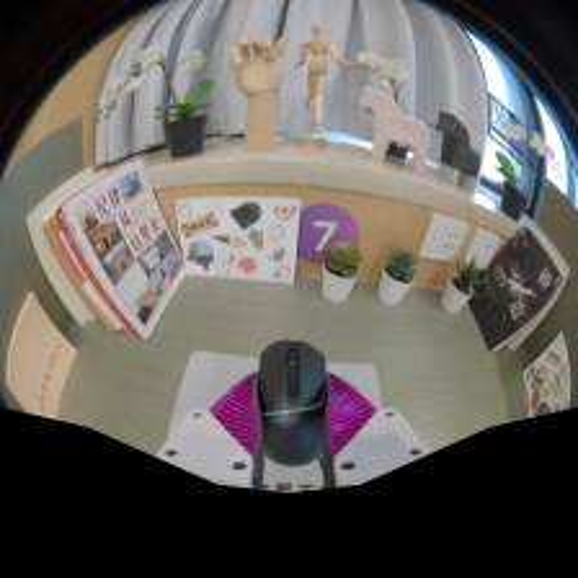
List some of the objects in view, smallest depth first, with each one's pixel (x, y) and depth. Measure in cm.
red and white book: [117, 233], 23.6 cm
pink horse figurine: [390, 125], 27.9 cm
white wall socket: [445, 236], 31.8 cm
small potted succulent: [401, 269], 33.2 cm
small potted succulent: [341, 261], 33.2 cm
small potted succulent: [460, 287], 33.9 cm
purple round sign: [323, 225], 34.4 cm
white sticker sheet: [249, 238], 35.7 cm

